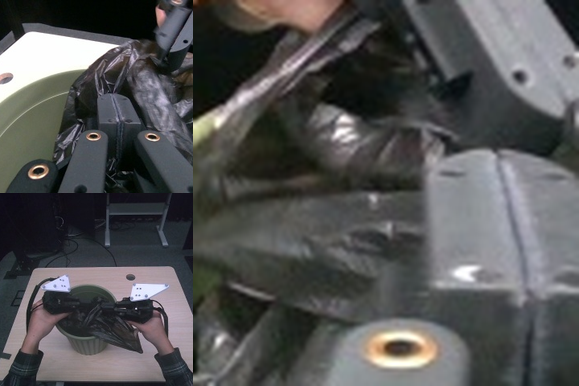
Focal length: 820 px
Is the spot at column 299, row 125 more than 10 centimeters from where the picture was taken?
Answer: yep
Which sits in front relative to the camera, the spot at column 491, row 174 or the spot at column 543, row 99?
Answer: spot at column 491, row 174
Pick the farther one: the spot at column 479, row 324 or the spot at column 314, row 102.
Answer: spot at column 314, row 102
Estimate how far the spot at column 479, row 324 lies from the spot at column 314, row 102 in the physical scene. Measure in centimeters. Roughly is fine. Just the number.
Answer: 10
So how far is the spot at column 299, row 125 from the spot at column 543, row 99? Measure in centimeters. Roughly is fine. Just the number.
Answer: 6
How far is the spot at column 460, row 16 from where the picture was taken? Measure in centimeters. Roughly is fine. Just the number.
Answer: 15
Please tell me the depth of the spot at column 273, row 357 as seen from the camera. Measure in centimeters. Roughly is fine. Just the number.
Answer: 16
